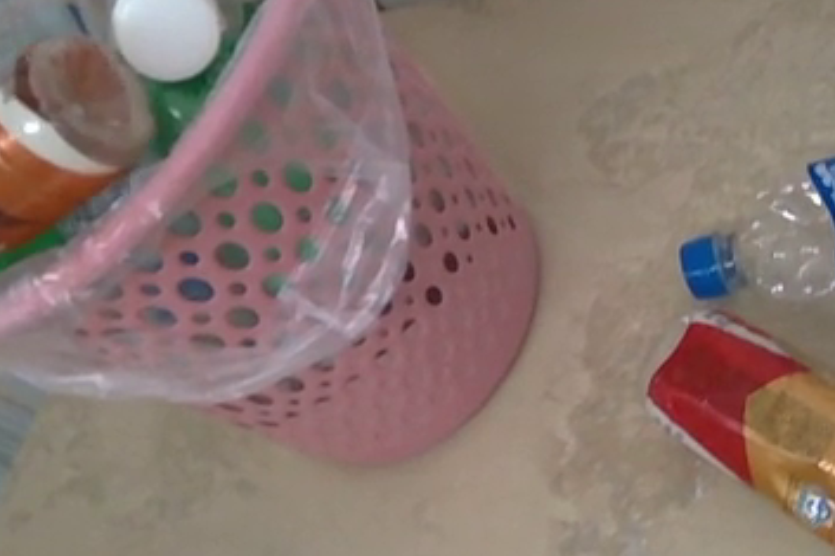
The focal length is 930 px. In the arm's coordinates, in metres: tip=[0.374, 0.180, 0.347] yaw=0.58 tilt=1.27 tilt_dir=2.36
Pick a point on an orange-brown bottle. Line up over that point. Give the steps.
Orange-brown bottle: at (31, 143)
Spot straight below the gripper: below the image
Offset right in the image ≈ -0.187 m
Offset up in the image ≈ 0.178 m
Image right, in the arm's axes = (cos(yaw), sin(yaw)) = (cos(0.58), sin(0.58)) = (0.836, 0.548)
Image up, in the arm's axes = (-sin(yaw), cos(yaw)) = (-0.548, 0.836)
Move = offset right × image right + offset up × image up = -0.187 × (0.836, 0.548) + 0.178 × (-0.548, 0.836) = (-0.254, 0.046) m
Goal = tip + move = (0.374, 0.180) + (-0.254, 0.046) = (0.120, 0.226) m
Length of the move = √((-0.254)² + 0.046²) = 0.258 m
Lined up to begin with (within 0.02 m)? 0.258 ≥ 0.02, so no
